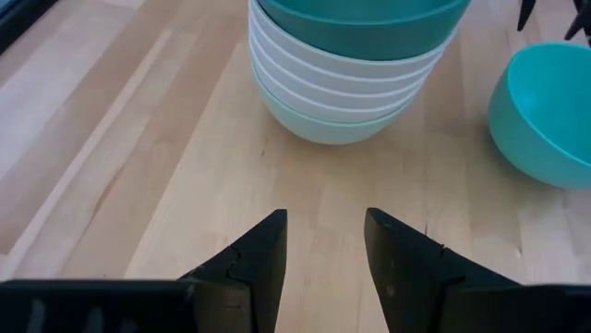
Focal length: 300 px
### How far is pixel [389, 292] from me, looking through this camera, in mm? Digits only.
81

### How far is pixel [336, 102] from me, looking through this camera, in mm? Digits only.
216

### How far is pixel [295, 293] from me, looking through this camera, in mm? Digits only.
244

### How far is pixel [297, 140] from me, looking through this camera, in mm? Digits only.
316

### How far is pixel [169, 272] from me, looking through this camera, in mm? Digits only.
245

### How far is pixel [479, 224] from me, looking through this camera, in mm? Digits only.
286

